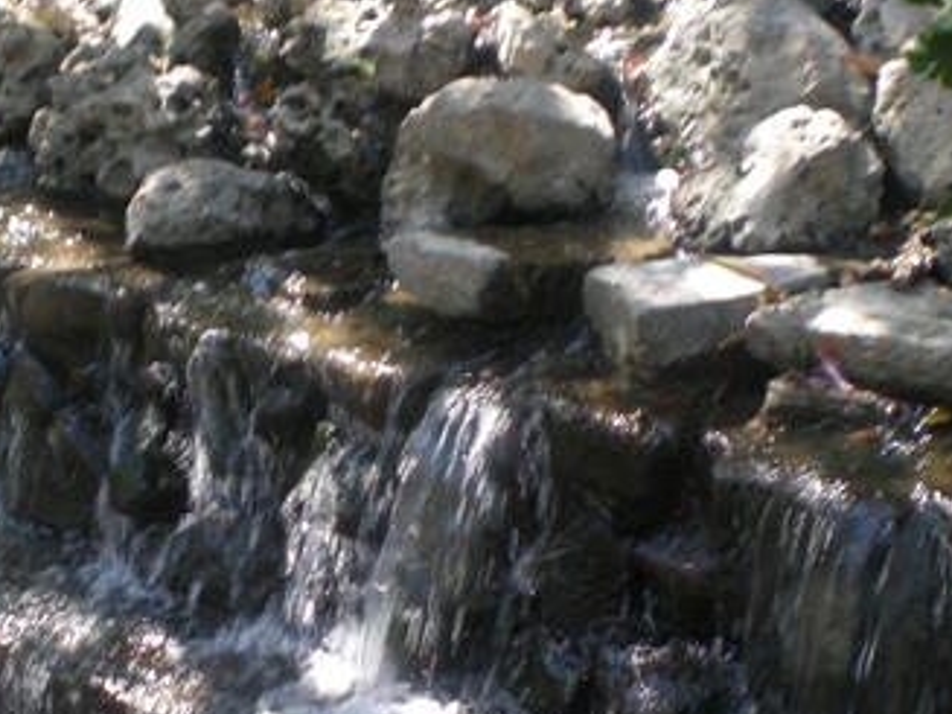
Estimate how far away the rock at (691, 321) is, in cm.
345.0
